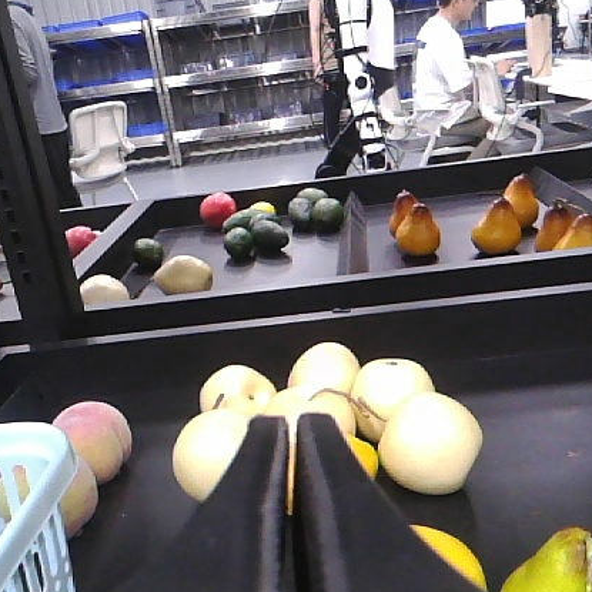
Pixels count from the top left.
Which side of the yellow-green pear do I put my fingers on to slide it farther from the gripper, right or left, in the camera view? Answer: Left
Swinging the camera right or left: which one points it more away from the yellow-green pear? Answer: Left
